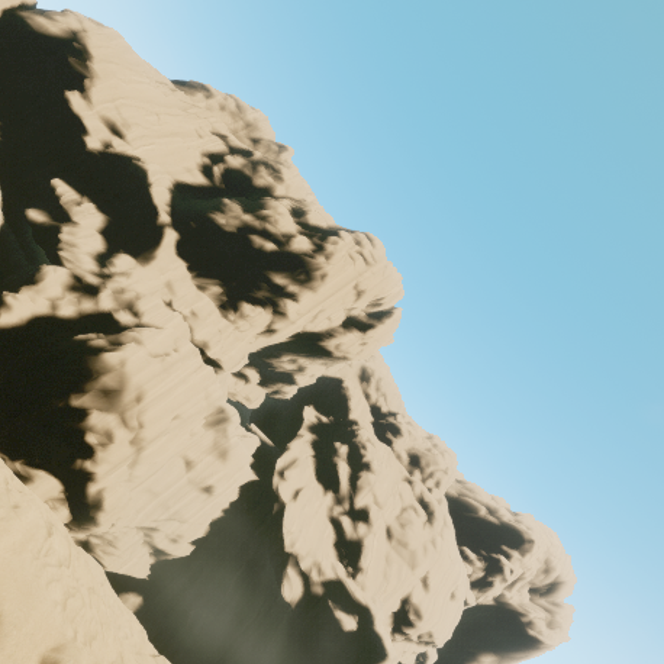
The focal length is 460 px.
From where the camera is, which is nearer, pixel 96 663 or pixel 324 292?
pixel 96 663

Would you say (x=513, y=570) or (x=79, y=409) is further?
(x=513, y=570)

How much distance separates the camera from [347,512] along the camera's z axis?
4479cm

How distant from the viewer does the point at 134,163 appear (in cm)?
3690

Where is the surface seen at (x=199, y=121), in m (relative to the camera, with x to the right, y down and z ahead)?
(-13.59, -21.13, 47.21)

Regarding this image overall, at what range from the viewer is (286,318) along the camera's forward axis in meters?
38.5

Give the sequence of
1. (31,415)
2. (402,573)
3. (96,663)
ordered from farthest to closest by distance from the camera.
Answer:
(402,573) > (31,415) > (96,663)

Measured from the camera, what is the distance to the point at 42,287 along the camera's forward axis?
28042mm

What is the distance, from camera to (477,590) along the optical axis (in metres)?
63.2

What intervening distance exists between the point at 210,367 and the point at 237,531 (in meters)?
15.6

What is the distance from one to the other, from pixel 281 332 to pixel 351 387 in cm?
2389

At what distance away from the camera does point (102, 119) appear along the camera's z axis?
3800 centimetres

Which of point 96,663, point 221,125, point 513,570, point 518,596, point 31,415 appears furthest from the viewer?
point 518,596

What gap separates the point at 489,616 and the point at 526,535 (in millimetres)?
13725

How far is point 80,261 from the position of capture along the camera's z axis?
3010cm

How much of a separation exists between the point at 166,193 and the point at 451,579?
46.9 meters

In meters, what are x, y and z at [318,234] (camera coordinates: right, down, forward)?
(-1.41, -8.31, 40.67)

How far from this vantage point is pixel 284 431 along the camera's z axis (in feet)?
179

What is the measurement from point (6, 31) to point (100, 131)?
1167 centimetres

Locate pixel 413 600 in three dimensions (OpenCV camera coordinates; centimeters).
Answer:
(785, 2637, 4465)

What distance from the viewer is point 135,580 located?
109ft

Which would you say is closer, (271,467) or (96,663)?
(96,663)

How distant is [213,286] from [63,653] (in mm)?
32496
